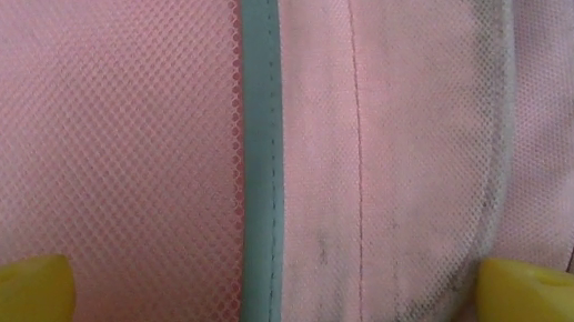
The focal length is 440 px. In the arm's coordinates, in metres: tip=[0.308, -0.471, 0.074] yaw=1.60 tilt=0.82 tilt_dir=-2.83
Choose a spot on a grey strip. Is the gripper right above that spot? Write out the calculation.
Grey strip: at (260, 318)
Spot straight below the gripper: (276, 279)
Offset right in the picture ≈ -0.004 m
Offset up in the picture ≈ -0.008 m
Picture right, in the arm's axes = (cos(yaw), sin(yaw)) = (cos(1.60), sin(1.60)) = (-0.029, 1.000)
Picture up, in the arm's axes = (-sin(yaw), cos(yaw)) = (-1.000, -0.029)
Move = offset right × picture right + offset up × picture up = -0.004 × (-0.029, 1.000) + (-0.008) × (-1.000, -0.029) = (0.008, -0.004) m
Target = tip + move = (0.308, -0.471) + (0.008, -0.004) = (0.316, -0.475) m
Length of the move = √(0.008² + (-0.004)²) = 0.009 m
Lined up (within 0.02 m)? 0.009 < 0.02, so yes
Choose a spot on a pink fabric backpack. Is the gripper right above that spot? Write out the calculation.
Pink fabric backpack: at (428, 107)
Spot straight below the gripper: (276, 279)
Offset right in the picture ≈ 0.036 m
Offset up in the picture ≈ 0.041 m
Picture right, in the arm's axes = (cos(yaw), sin(yaw)) = (cos(1.60), sin(1.60)) = (-0.029, 1.000)
Picture up, in the arm's axes = (-sin(yaw), cos(yaw)) = (-1.000, -0.029)
Move = offset right × picture right + offset up × picture up = 0.036 × (-0.029, 1.000) + 0.041 × (-1.000, -0.029) = (-0.042, 0.035) m
Target = tip + move = (0.308, -0.471) + (-0.042, 0.035) = (0.266, -0.436) m
Length of the move = √((-0.042)² + 0.035²) = 0.055 m
Lined up (within 0.02 m)? 0.055 ≥ 0.02, so no
